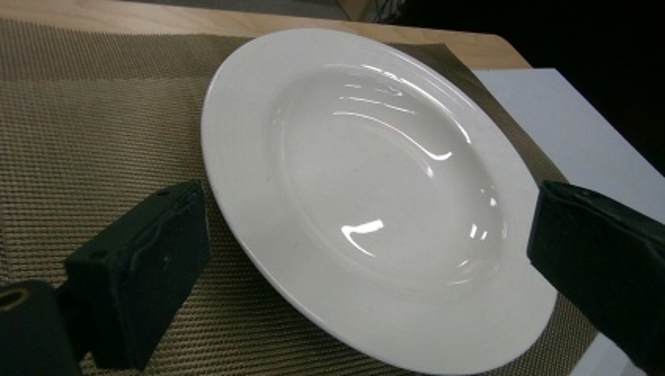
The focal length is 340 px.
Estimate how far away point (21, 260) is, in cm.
12.3
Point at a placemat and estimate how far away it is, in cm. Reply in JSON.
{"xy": [102, 91], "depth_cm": 17.6}
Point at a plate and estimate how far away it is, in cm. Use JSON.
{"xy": [375, 190], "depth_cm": 20.8}
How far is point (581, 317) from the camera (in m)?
0.23
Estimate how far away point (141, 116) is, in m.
0.18
